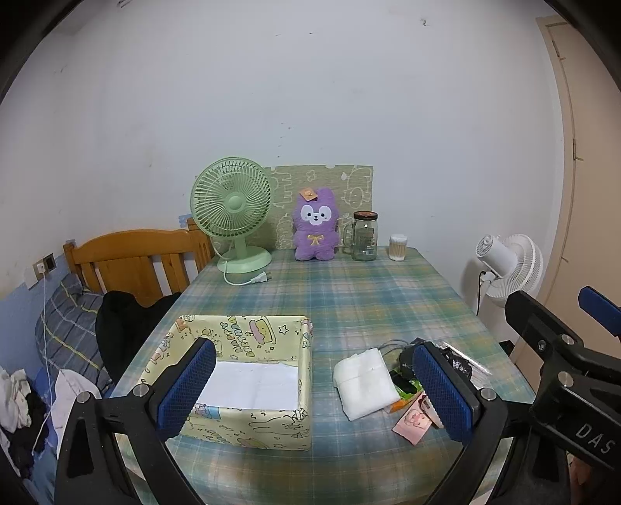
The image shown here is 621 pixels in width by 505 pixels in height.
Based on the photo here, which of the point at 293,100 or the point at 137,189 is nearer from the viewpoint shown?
the point at 293,100

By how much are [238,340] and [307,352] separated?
0.404ft

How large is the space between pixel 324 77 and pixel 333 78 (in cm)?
2.9

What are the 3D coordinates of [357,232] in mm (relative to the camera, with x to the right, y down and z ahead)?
(131, -114, 693)

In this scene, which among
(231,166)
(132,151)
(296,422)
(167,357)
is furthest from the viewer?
(132,151)

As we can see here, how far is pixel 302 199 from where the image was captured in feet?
2.337

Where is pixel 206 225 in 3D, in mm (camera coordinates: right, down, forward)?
(-269, -117, 552)

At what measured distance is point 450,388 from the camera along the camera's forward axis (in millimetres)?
70

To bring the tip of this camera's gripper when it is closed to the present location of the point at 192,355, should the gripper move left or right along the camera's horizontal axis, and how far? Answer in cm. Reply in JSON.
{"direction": "left", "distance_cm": 5.2}

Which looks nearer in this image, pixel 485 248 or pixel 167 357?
pixel 167 357

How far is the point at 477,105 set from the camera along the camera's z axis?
1.860ft

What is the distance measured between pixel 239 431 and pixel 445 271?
0.925 meters

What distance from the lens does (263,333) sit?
32.4 centimetres

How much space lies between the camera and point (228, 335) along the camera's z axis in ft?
1.066

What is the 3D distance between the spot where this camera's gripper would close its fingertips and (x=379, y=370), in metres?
0.205

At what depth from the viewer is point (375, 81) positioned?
0.569 m

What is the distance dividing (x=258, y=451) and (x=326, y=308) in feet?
1.070

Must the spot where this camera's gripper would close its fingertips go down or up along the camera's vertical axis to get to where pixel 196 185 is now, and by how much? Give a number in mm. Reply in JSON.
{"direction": "up", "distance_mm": 241}

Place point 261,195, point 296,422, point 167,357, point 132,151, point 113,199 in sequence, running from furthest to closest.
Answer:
point 113,199 → point 132,151 → point 261,195 → point 167,357 → point 296,422

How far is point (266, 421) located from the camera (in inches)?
7.28

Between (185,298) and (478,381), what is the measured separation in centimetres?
65.6

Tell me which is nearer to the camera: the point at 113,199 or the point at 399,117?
the point at 399,117

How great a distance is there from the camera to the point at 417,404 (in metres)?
0.266

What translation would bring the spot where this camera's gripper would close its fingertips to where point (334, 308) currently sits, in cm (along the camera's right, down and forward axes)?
(4.6, 4.4, 37.2)

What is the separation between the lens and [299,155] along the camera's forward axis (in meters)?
0.688

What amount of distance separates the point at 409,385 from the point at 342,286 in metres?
0.329

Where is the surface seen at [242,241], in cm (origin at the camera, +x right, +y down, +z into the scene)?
(-21.4, -9.2, 69.9)
